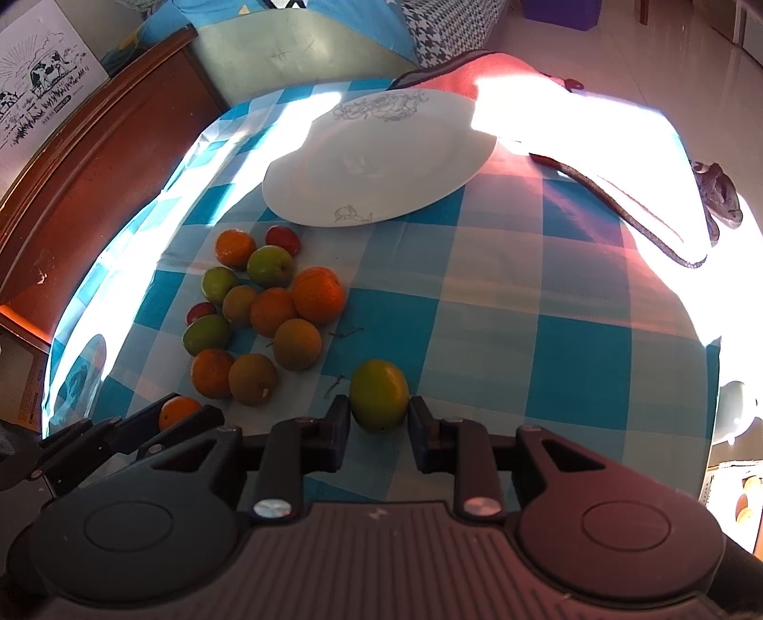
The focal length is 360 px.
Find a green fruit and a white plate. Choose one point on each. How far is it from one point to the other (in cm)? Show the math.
Green fruit: pixel (380, 395), depth: about 13.7 cm
White plate: pixel (387, 153), depth: about 27.4 cm
Difference across the image: about 16.9 cm
Depth difference = 27.4 - 13.7 = 13.7 cm
Distance = sqrt(difference across the image^2 + depth difference^2) = sqrt(16.9^2 + 13.7^2) = 21.8 cm
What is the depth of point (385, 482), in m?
0.164
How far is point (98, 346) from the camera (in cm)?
28.9
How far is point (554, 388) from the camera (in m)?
0.161
